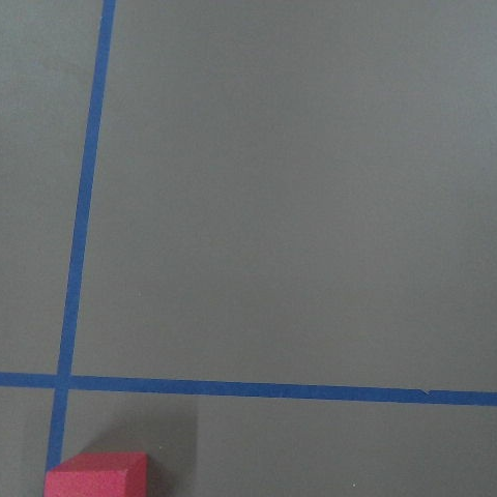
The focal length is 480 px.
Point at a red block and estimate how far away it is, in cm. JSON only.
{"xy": [107, 473], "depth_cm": 29.7}
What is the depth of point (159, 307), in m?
0.365
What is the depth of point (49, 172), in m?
0.378
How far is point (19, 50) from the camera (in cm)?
39.3
